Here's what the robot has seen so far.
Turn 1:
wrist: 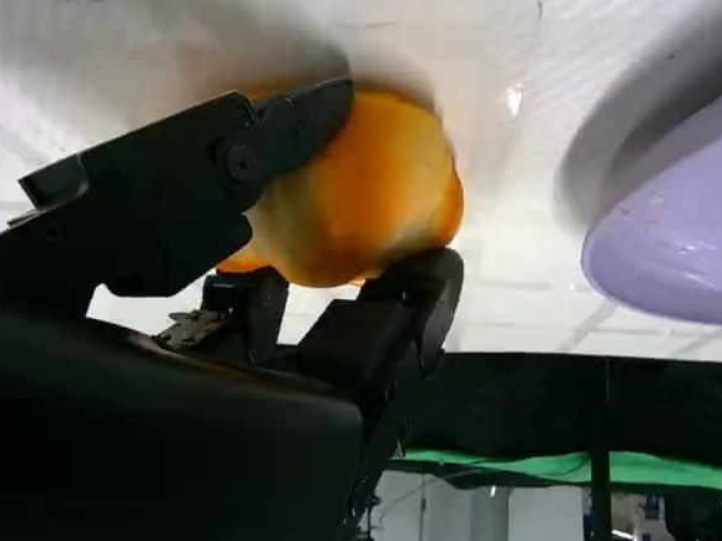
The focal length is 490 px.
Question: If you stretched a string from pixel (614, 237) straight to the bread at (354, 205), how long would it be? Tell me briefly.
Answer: Straight line: 11.1 centimeters.

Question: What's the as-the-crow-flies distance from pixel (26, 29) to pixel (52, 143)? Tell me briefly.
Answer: About 5.8 centimeters, straight-line.

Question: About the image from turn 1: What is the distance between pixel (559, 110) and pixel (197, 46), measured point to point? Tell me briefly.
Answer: Looks like 9.9 centimeters.

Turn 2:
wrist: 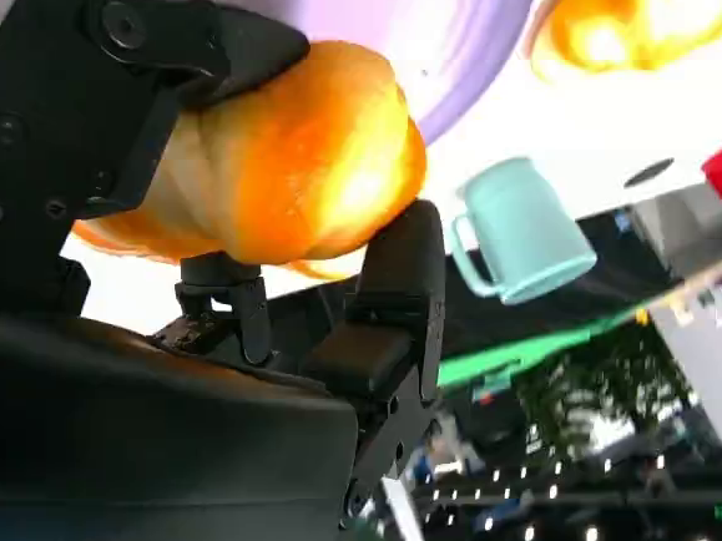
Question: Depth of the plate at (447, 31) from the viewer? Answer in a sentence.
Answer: I'd say 21.8 centimeters.

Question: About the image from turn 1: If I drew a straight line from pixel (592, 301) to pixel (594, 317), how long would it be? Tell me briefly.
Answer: ~3.7 centimeters

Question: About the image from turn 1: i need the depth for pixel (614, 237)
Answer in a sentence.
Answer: It's roughly 17.6 centimeters from the lens.

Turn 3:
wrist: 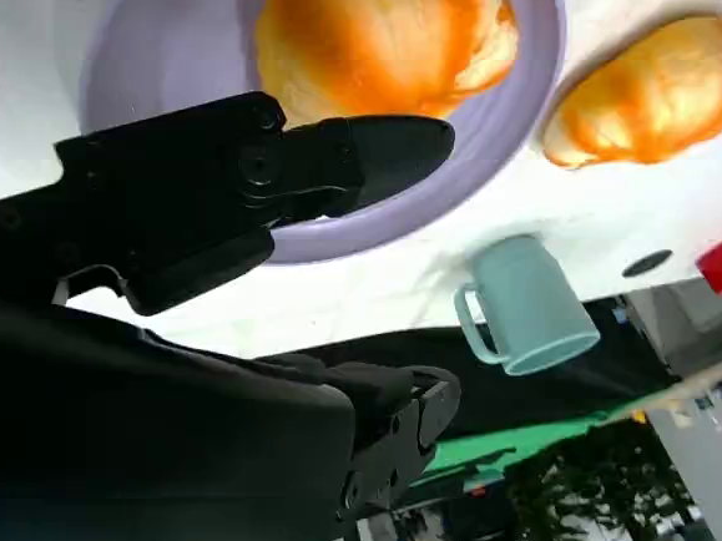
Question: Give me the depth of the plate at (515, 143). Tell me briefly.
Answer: Maybe 24.9 centimeters.

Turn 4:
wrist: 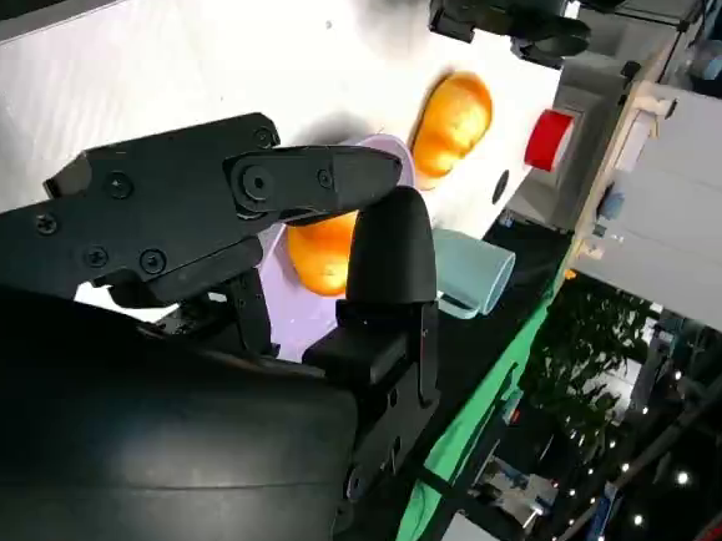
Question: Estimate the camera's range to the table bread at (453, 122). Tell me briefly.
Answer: Approximately 41.0 centimeters.

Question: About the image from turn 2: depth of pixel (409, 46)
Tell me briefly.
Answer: Somewhere near 22.1 centimeters.

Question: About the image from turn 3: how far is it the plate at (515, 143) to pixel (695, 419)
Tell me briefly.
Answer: Estimated: 233.6 centimeters.

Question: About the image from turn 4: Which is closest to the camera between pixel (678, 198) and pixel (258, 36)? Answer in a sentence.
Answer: The closer one is pixel (258, 36).

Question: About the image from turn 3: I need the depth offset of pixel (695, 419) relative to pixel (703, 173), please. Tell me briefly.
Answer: By about 162.9 centimeters.

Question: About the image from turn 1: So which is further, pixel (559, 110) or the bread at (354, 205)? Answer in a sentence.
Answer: Pixel (559, 110) is farther.

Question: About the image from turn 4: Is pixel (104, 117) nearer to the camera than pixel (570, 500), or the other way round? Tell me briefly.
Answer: Looks like pixel (104, 117).

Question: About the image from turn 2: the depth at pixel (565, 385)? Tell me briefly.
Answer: Depth: 390.7 centimeters.

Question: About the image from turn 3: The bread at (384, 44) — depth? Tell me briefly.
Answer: Around 15.2 centimeters.

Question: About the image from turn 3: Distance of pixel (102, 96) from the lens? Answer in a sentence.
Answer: Its depth is about 17.3 centimeters.

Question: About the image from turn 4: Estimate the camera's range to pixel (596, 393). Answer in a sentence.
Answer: It's roughly 402.8 centimeters from the lens.

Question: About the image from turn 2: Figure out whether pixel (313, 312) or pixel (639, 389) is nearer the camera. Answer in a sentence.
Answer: Pretty sure it's pixel (313, 312).

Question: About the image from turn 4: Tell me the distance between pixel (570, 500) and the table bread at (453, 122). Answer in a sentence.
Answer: They're about 493.8 centimeters apart.

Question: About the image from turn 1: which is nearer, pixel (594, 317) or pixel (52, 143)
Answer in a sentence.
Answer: That's pixel (52, 143).

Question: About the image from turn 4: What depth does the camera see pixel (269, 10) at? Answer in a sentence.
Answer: It's about 23.5 centimeters away.

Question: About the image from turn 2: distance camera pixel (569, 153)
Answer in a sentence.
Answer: Its depth is about 41.2 centimeters.

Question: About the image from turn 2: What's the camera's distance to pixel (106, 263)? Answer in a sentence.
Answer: The depth is 31.0 centimeters.

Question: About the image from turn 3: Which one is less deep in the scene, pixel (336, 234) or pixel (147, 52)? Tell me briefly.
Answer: Should be pixel (147, 52).

